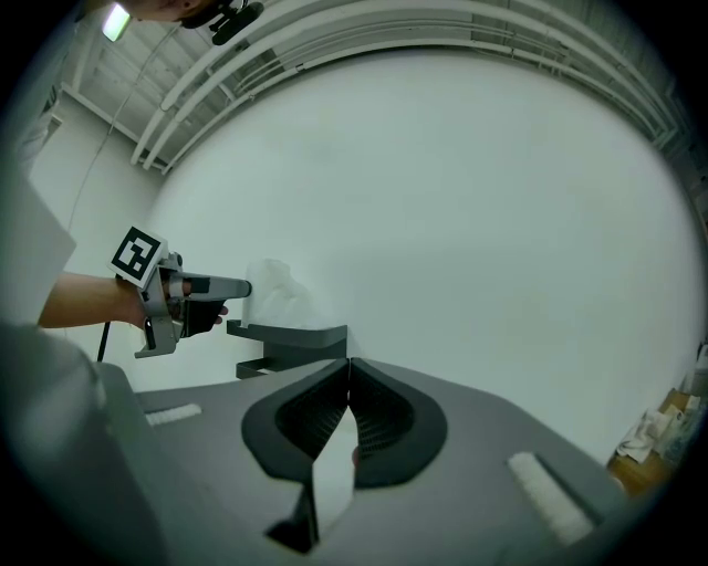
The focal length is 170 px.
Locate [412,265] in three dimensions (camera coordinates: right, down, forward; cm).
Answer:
(9.8, -2.5, 27.2)

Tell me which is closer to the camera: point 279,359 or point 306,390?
point 306,390

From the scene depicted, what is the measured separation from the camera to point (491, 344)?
0.724 ft

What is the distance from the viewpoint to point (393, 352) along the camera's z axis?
0.261 m

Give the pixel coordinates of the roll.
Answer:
(281, 297)

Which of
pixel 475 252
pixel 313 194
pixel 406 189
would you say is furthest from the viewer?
pixel 313 194

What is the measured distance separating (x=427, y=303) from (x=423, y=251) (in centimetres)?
8.8

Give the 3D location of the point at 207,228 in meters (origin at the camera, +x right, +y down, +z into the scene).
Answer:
(-0.483, -0.172, 0.433)

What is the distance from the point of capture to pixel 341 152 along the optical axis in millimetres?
351

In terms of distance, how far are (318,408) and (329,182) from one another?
15.33 inches

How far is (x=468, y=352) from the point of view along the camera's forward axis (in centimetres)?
23.1

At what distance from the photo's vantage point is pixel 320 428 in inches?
2.97

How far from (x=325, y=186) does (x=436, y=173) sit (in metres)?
0.234

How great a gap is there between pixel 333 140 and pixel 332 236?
11.50 inches

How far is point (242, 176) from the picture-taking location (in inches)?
17.04

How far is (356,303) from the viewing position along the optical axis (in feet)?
0.936

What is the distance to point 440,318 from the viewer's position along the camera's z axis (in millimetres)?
251

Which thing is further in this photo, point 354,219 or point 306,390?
point 354,219
